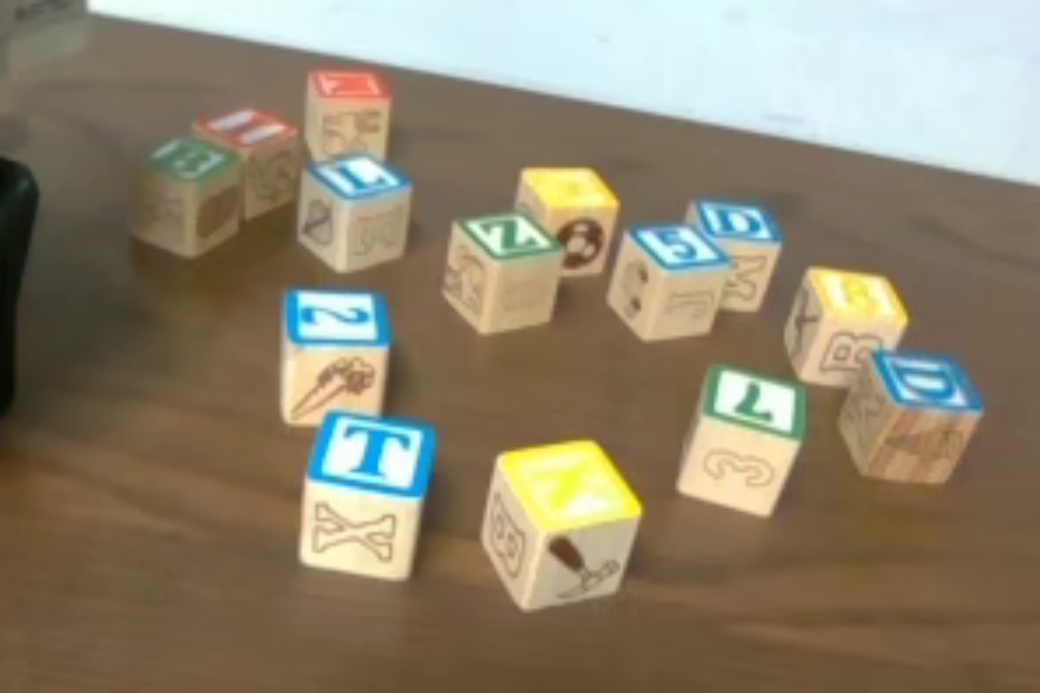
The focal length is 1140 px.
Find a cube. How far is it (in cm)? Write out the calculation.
Pixel: (558, 509)
Opposite edges: (546, 445), (576, 599)
Apparent span = sqrt((576 - 546)**2 + (599 - 445)**2) = 157 px
Real span ~ 4.1 cm
Distance = focal length * real span / apparent span = 1140 * 4.1 / 157 = 29.8 cm
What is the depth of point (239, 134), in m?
0.420
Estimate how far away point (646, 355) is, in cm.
39.7
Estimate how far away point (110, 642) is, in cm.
27.0
